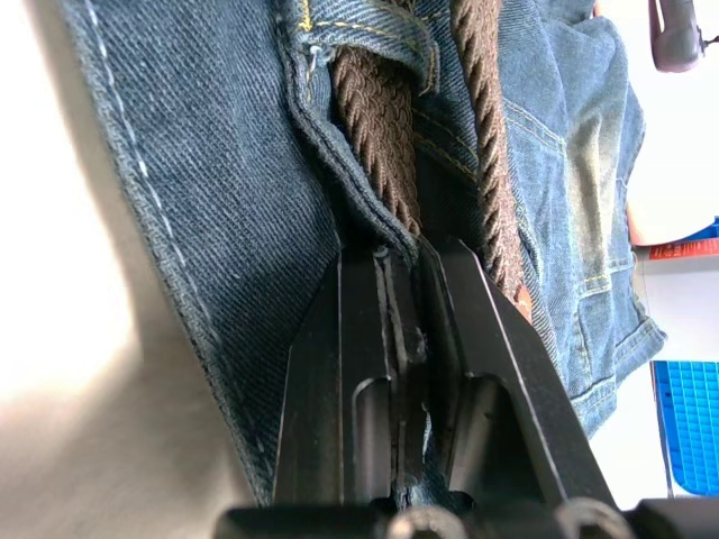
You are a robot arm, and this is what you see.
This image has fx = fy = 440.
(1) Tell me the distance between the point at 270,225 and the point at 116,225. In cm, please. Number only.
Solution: 2.7
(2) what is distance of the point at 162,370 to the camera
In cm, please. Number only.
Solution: 8.1
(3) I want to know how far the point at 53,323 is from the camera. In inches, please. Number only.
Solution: 2.8
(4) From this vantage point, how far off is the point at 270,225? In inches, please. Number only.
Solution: 3.4
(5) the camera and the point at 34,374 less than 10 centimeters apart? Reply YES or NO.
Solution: YES
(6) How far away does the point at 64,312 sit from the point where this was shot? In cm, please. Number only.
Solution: 7.1
